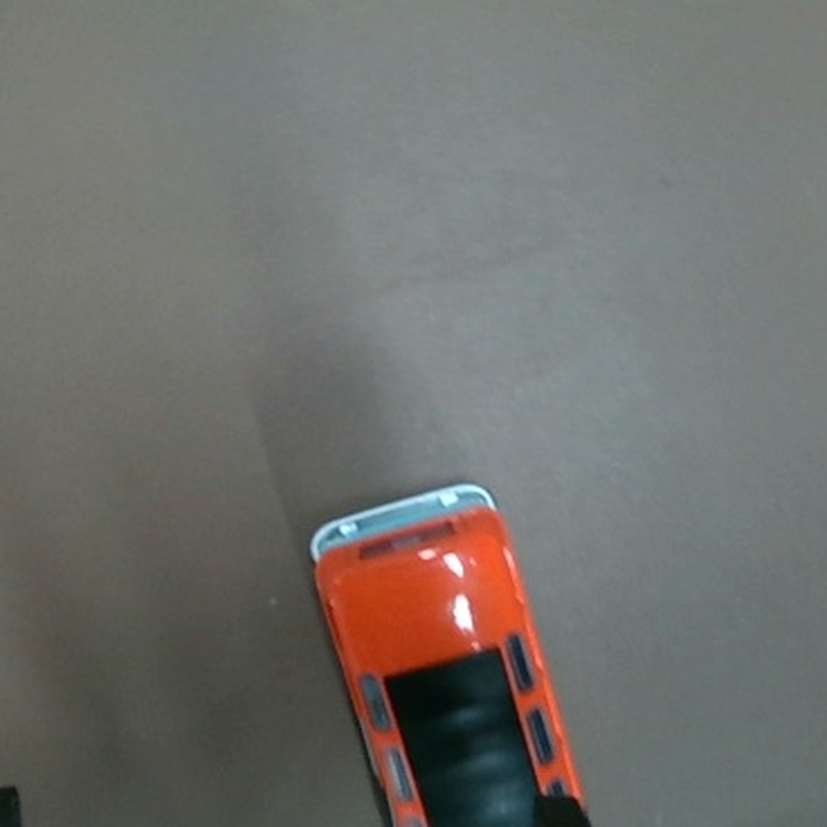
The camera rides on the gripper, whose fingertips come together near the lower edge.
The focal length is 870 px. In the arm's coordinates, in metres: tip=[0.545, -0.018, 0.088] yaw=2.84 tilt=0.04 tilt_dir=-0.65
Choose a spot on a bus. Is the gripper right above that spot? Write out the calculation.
Bus: at (448, 724)
Going straight down, the gripper lands at: (313, 675)
Gap right in the image ≈ 0.037 m
Gap up in the image ≈ -0.008 m
Image right, in the arm's axes = (cos(yaw), sin(yaw)) = (cos(2.84), sin(2.84)) = (-0.955, 0.297)
Image up, in the arm's axes = (-sin(yaw), cos(yaw)) = (-0.297, -0.955)
Move = gap right × image right + gap up × image up = 0.037 × (-0.955, 0.297) + (-0.008) × (-0.297, -0.955) = (-0.033, 0.019) m
Goal = tip + move = (0.545, -0.018) + (-0.033, 0.019) = (0.512, 0.001) m
Distance to move = √((-0.033)² + 0.019²) = 0.038 m
Lined up (within 0.02 m)? 0.038 ≥ 0.02, so no
